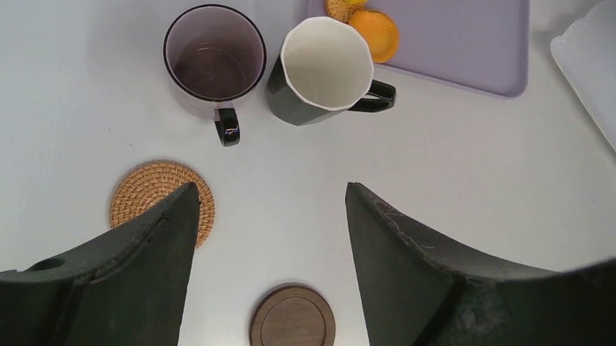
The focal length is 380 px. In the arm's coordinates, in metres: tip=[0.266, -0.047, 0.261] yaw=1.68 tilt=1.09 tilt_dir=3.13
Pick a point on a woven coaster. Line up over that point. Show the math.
Woven coaster: at (154, 181)
Spot straight below the gripper: (220, 208)
Error right in the picture ≈ -0.067 m
Error up in the picture ≈ 0.028 m
Picture right, in the arm's axes = (cos(yaw), sin(yaw)) = (cos(1.68), sin(1.68)) = (-0.109, 0.994)
Picture up, in the arm's axes = (-sin(yaw), cos(yaw)) = (-0.994, -0.109)
Move = error right · picture right + error up · picture up = -0.067 · (-0.109, 0.994) + 0.028 · (-0.994, -0.109) = (-0.021, -0.070) m
Goal = tip + move = (0.266, -0.047) + (-0.021, -0.070) = (0.245, -0.117) m
Length of the move = √((-0.021)² + (-0.070)²) = 0.073 m
Already lined up (within 0.02 m)? 0.073 ≥ 0.02, so no
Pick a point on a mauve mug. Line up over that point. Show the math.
Mauve mug: at (213, 47)
Spot straight below the gripper: (220, 208)
Error right in the picture ≈ -0.013 m
Error up in the picture ≈ 0.170 m
Picture right, in the arm's axes = (cos(yaw), sin(yaw)) = (cos(1.68), sin(1.68)) = (-0.109, 0.994)
Picture up, in the arm's axes = (-sin(yaw), cos(yaw)) = (-0.994, -0.109)
Move = error right · picture right + error up · picture up = -0.013 · (-0.109, 0.994) + 0.170 · (-0.994, -0.109) = (-0.168, -0.031) m
Goal = tip + move = (0.266, -0.047) + (-0.168, -0.031) = (0.098, -0.078) m
Length of the move = √((-0.168)² + (-0.031)²) = 0.171 m
Already lined up (within 0.02 m)? 0.171 ≥ 0.02, so no
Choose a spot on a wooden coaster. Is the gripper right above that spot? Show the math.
Wooden coaster: at (294, 327)
Spot straight below the gripper: (220, 208)
Error right in the picture ≈ 0.077 m
Error up in the picture ≈ -0.120 m
Picture right, in the arm's axes = (cos(yaw), sin(yaw)) = (cos(1.68), sin(1.68)) = (-0.109, 0.994)
Picture up, in the arm's axes = (-sin(yaw), cos(yaw)) = (-0.994, -0.109)
Move = error right · picture right + error up · picture up = 0.077 · (-0.109, 0.994) + (-0.120) · (-0.994, -0.109) = (0.111, 0.090) m
Goal = tip + move = (0.266, -0.047) + (0.111, 0.090) = (0.377, 0.043) m
Length of the move = √(0.111² + 0.090²) = 0.143 m
Lined up (within 0.02 m)? 0.143 ≥ 0.02, so no
